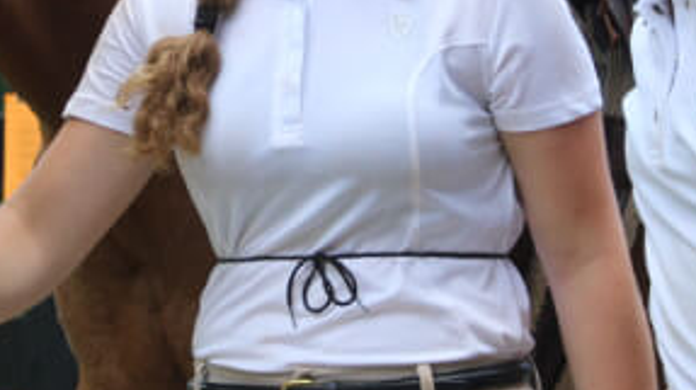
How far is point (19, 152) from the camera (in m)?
5.617
